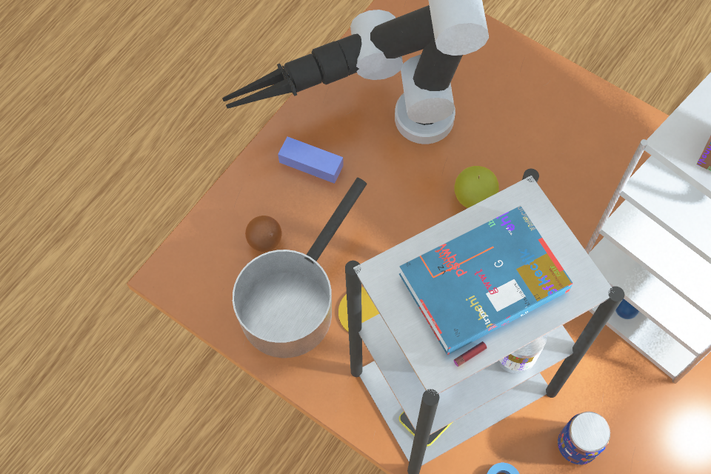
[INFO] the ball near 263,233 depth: 6 feet
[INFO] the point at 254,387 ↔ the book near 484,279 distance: 4 feet
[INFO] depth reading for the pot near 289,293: 6 feet
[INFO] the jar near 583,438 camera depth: 5 feet
